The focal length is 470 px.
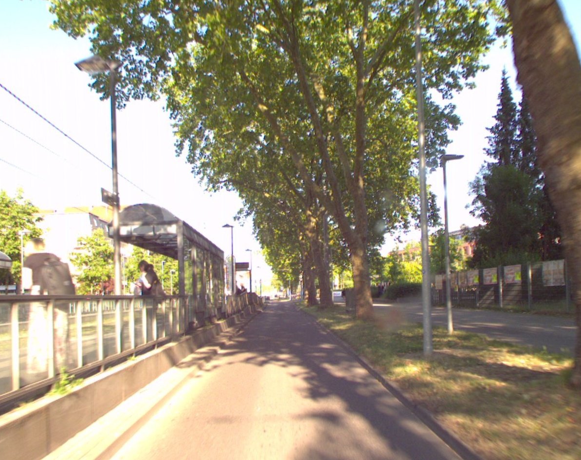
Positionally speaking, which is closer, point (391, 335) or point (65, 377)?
point (65, 377)

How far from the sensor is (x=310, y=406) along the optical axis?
6054mm

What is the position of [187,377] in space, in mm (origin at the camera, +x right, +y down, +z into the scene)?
(-1798, 2519, 7876)

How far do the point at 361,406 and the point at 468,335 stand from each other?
5.93 metres

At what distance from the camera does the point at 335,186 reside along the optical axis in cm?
1722

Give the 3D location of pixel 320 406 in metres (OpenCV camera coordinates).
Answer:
(0.40, 2.29, 6.02)

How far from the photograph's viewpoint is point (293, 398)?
6.47 metres

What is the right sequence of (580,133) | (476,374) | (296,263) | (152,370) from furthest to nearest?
1. (296,263)
2. (152,370)
3. (476,374)
4. (580,133)

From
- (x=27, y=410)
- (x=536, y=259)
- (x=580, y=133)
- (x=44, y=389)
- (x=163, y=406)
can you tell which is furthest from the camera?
(x=536, y=259)

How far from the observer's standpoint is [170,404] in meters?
6.07

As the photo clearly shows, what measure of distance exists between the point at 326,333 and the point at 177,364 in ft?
28.3

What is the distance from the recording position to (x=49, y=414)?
13.0 feet

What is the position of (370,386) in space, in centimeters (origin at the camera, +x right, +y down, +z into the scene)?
(125, 244, 727)

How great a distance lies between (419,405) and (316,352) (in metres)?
5.77

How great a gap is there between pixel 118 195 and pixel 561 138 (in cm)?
587

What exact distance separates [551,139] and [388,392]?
3.97m

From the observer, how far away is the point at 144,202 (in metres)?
11.5

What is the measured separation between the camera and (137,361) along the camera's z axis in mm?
6605

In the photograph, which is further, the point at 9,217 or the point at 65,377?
the point at 9,217

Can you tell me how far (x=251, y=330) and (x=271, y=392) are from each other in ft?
37.0

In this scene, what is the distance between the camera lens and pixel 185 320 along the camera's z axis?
35.1 ft

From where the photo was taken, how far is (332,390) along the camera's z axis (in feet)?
22.7

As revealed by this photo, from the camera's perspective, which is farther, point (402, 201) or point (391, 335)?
point (402, 201)
